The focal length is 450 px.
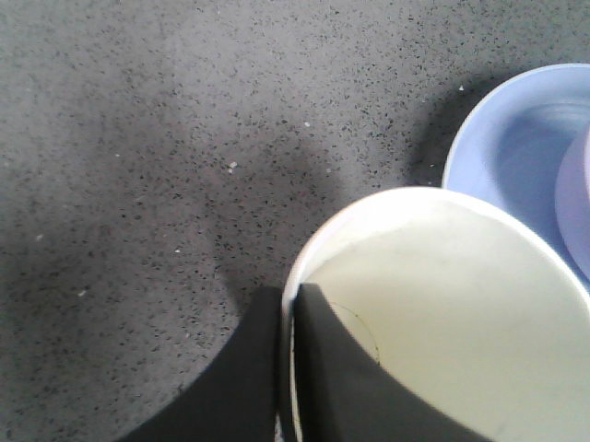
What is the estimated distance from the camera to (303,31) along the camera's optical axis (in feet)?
0.996

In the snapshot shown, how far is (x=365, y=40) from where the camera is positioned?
0.307 metres

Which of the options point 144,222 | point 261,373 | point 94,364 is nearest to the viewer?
point 261,373

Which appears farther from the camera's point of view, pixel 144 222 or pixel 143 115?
pixel 143 115

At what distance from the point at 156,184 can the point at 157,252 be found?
0.039 m

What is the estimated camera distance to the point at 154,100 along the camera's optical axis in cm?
27.4

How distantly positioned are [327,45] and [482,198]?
0.453 feet

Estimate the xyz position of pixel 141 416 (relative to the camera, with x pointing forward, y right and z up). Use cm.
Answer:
(21.3, -6.4, -9.9)

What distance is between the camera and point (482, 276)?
13.7cm

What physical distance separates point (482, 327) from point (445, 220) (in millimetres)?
37

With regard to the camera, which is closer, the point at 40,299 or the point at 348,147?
the point at 40,299

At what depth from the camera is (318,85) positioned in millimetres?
290

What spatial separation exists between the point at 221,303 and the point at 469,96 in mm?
206

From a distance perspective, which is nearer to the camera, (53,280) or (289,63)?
(53,280)

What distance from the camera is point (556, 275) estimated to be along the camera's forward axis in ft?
0.403

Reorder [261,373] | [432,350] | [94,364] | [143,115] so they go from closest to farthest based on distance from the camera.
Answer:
1. [261,373]
2. [432,350]
3. [94,364]
4. [143,115]

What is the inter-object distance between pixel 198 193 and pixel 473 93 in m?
0.190

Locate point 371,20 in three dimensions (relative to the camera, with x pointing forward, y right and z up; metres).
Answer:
(0.313, 0.062, 0.125)

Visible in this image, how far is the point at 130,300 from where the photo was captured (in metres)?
0.231

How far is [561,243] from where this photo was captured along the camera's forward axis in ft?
0.846

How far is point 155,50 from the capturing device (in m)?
0.287

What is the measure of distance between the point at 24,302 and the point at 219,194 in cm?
11.0

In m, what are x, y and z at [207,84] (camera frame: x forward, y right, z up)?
(0.282, -0.045, 0.073)
